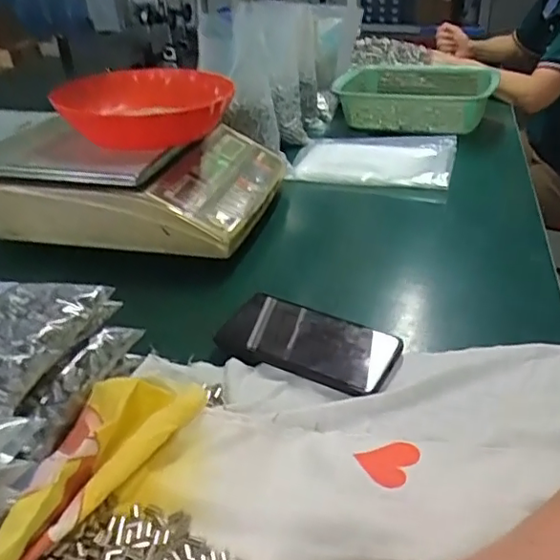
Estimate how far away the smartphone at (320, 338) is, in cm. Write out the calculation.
Edges: (228, 319), (389, 372)
True size across the line of sight ~ 15.5 cm
Size in pixels = sqrt((389 - 228)**2 + (372 - 319)**2) = 169 px
Focal length ~ 570 px
Depth = focal length * true size / size in pixels = 570 * 15.5 / 169 = 52.3 cm
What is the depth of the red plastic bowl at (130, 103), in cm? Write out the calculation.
Edges: (49, 101), (235, 92)
True size across the line of sight ~ 24.3 cm
Size in pixels = sqrt((235 - 49)**2 + (101 - 92)**2) = 186 px
Depth = focal length * true size / size in pixels = 570 * 24.3 / 186 = 74.5 cm
